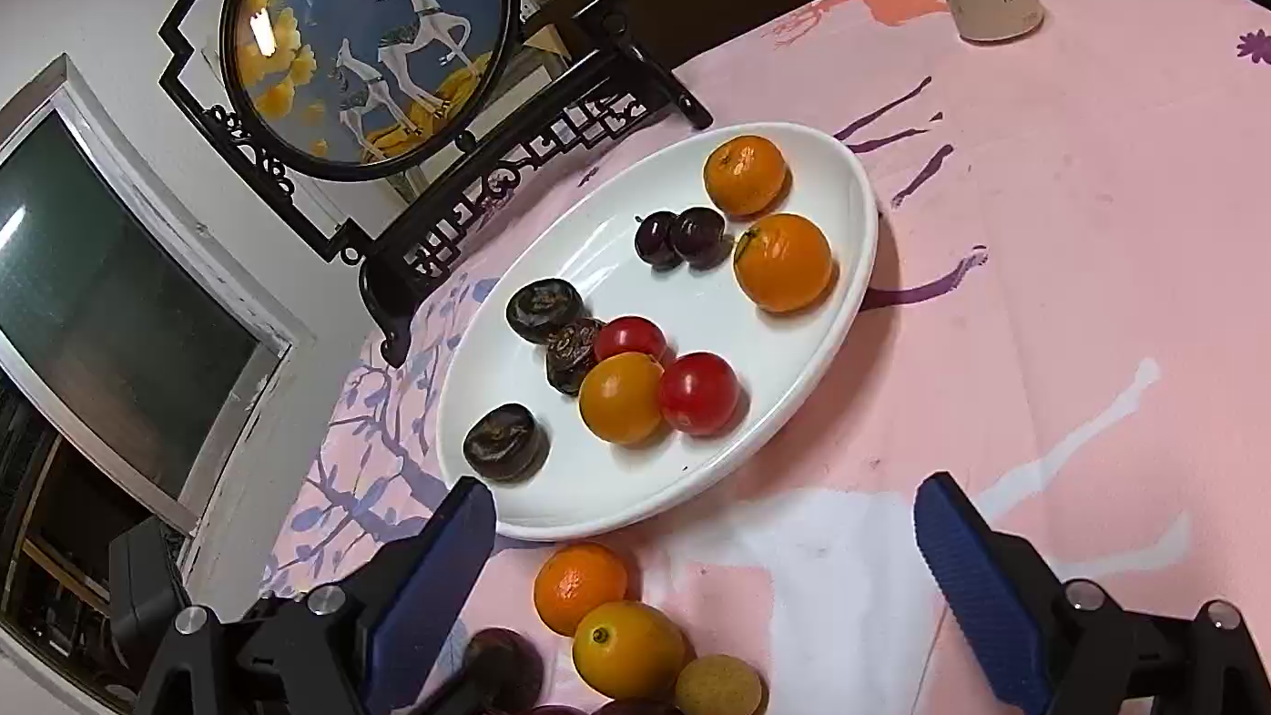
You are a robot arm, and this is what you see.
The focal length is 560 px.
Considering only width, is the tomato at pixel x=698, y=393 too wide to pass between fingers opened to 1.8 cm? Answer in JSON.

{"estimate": true}

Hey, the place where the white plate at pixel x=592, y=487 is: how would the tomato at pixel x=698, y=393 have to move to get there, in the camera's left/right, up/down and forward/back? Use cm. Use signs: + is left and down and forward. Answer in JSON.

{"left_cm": 5, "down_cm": 5, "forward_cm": 3}

